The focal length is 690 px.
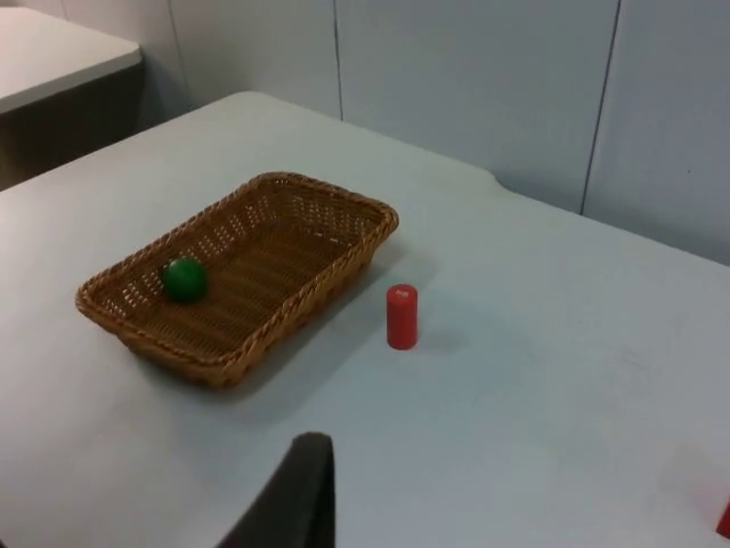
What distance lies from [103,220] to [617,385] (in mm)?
633

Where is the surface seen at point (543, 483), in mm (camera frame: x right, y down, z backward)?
(140, 148, -545)

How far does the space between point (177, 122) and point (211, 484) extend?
0.72 meters

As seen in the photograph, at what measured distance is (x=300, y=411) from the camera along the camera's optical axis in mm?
611

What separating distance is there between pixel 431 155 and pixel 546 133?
0.18m

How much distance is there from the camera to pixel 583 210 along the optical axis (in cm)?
88.9

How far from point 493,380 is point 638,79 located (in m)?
0.38

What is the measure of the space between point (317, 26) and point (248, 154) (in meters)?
0.22

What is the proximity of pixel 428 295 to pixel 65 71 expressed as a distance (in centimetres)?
90.0

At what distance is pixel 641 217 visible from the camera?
2.761 ft

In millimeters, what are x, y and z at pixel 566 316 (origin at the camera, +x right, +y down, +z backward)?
(205, 23, -705)

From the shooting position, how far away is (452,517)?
52.3 cm

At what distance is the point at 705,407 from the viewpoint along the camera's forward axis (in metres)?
0.60

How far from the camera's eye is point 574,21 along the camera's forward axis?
0.77 m

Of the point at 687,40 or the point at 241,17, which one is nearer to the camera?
the point at 687,40

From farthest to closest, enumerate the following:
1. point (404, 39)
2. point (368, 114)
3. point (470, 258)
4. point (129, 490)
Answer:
point (368, 114)
point (404, 39)
point (470, 258)
point (129, 490)

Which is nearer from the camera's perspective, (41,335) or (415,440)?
(415,440)

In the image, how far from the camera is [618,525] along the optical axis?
51.5cm

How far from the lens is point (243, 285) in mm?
748

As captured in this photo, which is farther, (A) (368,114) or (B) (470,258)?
(A) (368,114)

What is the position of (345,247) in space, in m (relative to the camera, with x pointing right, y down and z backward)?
(-0.022, -0.054, -0.801)

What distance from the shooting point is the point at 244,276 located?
2.496 feet

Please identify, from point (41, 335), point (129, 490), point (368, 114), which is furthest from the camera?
point (368, 114)
